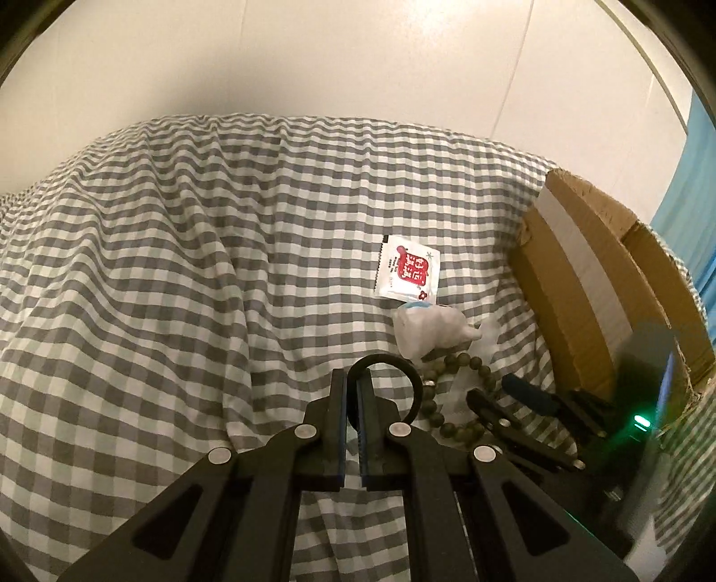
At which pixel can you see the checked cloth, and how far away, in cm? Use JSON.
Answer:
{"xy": [179, 291], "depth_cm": 16.1}

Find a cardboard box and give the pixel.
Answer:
(591,278)

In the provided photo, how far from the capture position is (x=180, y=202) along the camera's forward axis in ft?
0.618

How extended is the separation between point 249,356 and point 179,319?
0.054 meters

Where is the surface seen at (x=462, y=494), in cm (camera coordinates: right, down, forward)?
(3.3, 5.4, 6.1)

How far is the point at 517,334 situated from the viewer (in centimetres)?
24.2

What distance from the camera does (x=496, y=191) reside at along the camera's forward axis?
10.94 inches

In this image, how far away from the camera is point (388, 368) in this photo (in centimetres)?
20.5

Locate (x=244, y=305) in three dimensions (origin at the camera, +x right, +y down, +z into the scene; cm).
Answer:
(-7.6, -0.1, 19.2)

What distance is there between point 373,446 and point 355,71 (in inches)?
15.39

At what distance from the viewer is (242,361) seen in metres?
0.166

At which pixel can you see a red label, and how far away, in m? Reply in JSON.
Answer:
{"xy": [407, 273], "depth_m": 0.252}

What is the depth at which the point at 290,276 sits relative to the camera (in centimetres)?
23.0

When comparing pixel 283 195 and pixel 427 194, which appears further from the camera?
pixel 427 194

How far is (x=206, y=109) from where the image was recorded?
0.271 metres

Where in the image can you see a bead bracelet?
(452, 394)

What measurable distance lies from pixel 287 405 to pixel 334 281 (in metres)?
0.115

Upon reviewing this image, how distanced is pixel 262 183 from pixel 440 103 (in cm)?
27.8

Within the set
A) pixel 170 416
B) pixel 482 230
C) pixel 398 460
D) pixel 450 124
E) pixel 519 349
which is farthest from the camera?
pixel 450 124

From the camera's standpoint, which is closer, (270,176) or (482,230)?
(270,176)

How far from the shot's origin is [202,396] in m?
0.144
